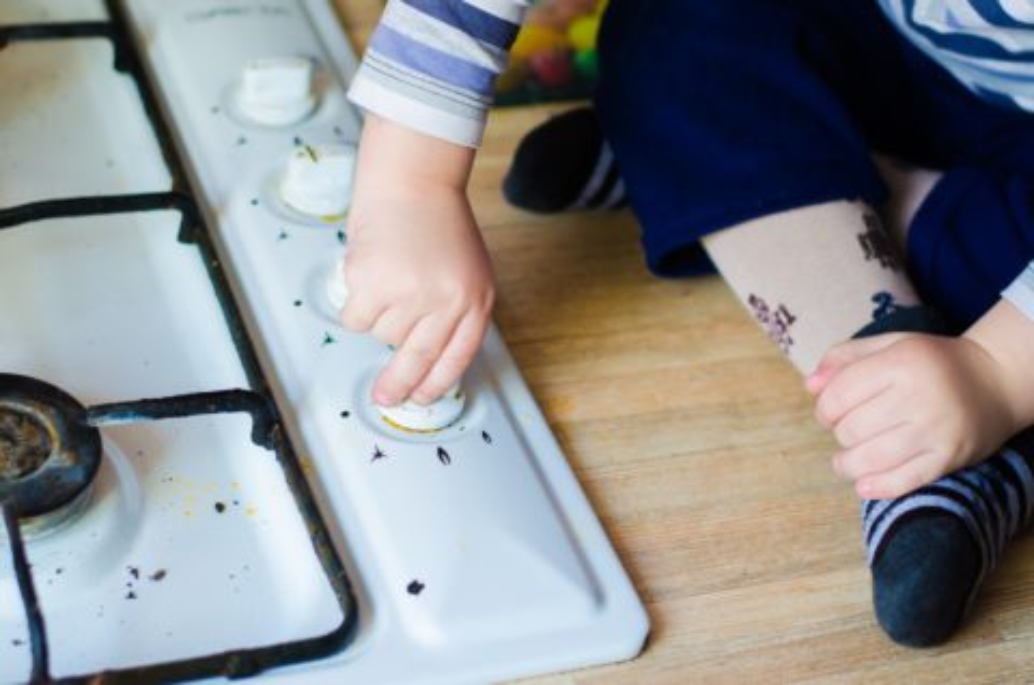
Query: What's the depth of the stove control knob located at (x=427, y=412) in this frame?
Result: 93.5 centimeters.
Query: How far does the camera sit from the point at (x=238, y=225)?
Result: 102.0 centimeters.
Query: Can you tell me whether the point at (x=390, y=304) or the point at (x=826, y=59) is closer to the camera?
Result: The point at (x=390, y=304).
Query: how far away is the point at (x=559, y=332) from the camera in this shot
Result: 105.9 centimeters.
